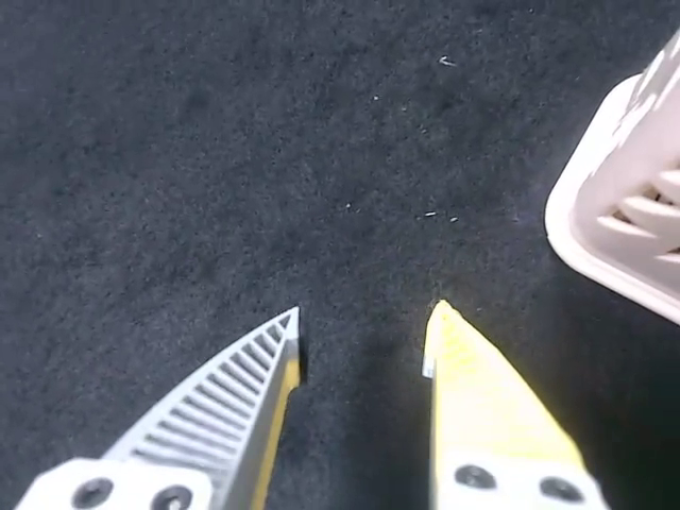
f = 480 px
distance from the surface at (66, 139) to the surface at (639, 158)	0.18 m
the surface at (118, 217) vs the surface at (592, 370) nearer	the surface at (592, 370)
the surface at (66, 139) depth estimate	0.18 m
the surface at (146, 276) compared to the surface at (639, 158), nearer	the surface at (639, 158)
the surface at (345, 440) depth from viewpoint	0.14 m
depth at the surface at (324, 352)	0.15 m
